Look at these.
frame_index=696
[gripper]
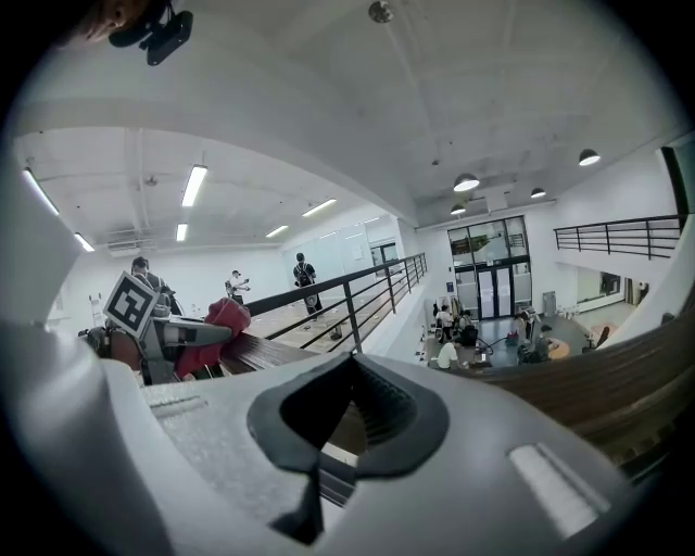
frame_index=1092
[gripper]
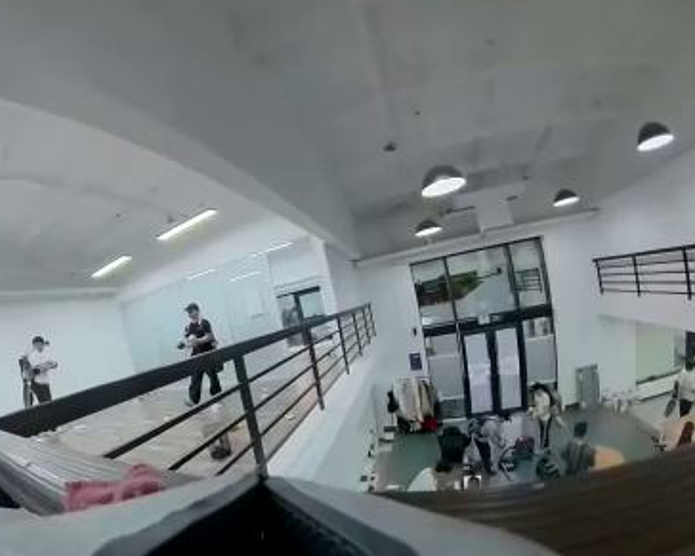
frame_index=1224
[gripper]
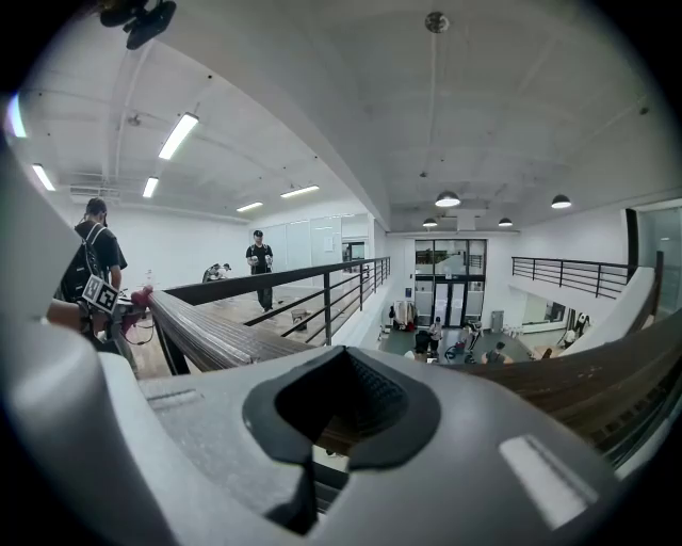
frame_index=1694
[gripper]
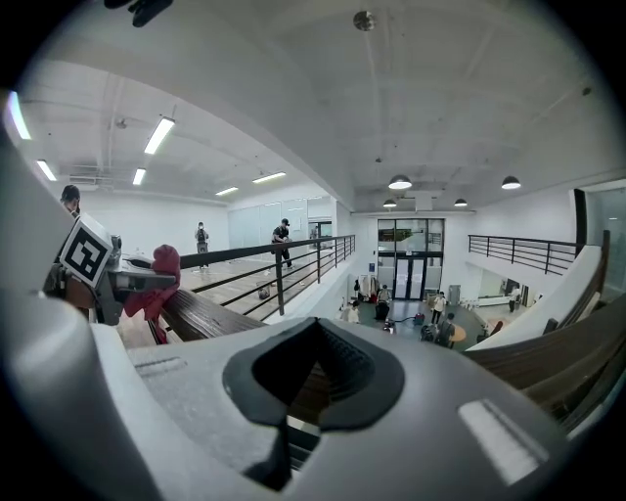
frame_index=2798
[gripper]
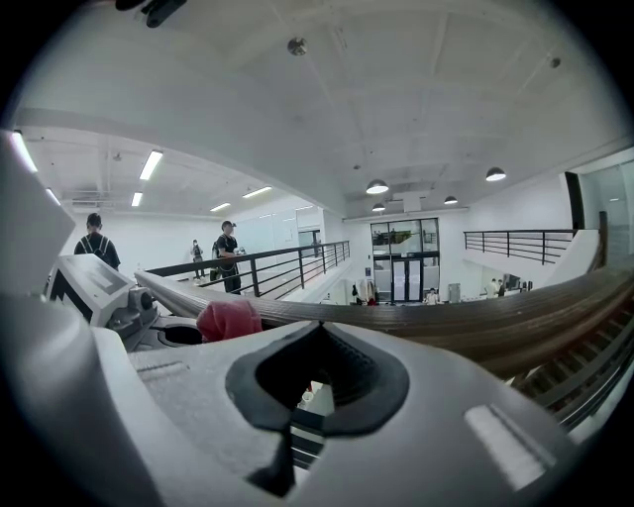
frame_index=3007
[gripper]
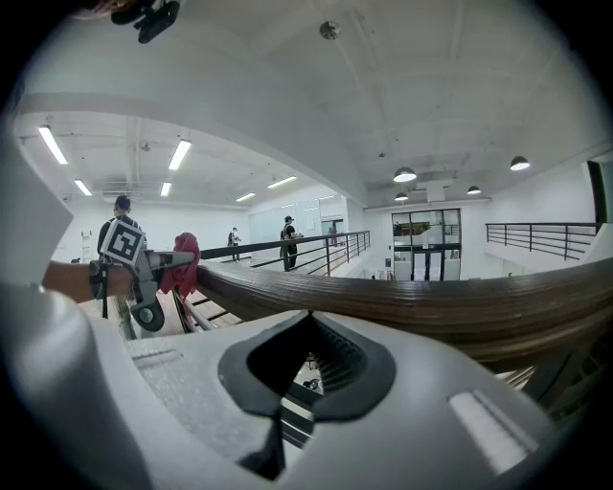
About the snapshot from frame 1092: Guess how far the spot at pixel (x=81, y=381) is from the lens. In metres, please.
around 4.1m
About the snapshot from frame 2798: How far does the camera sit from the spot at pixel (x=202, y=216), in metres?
around 5.5m
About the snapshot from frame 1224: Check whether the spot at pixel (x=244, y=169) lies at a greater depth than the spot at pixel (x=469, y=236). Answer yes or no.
no
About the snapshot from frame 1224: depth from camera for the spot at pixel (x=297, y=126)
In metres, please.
around 1.0m
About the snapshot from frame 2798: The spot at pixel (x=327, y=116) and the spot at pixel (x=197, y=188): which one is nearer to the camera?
the spot at pixel (x=327, y=116)
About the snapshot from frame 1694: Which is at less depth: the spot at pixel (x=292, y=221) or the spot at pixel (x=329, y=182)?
the spot at pixel (x=329, y=182)
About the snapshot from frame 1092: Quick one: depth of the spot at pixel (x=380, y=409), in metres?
around 7.2m
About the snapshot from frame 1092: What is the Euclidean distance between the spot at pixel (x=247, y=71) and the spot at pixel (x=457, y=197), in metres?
around 4.5m
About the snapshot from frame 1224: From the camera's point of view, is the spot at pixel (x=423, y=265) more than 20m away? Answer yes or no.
no
